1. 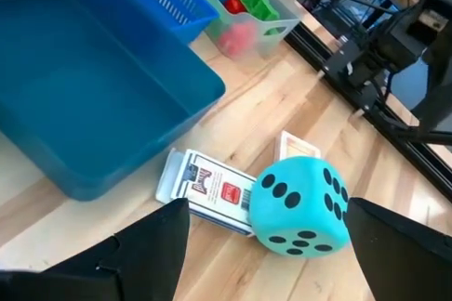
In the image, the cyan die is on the right.
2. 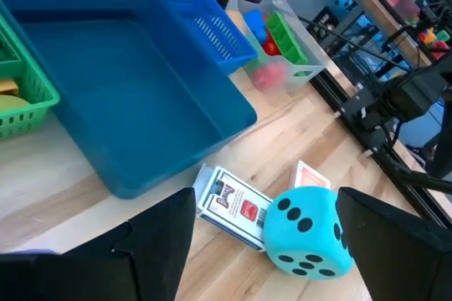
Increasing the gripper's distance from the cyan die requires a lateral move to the left.
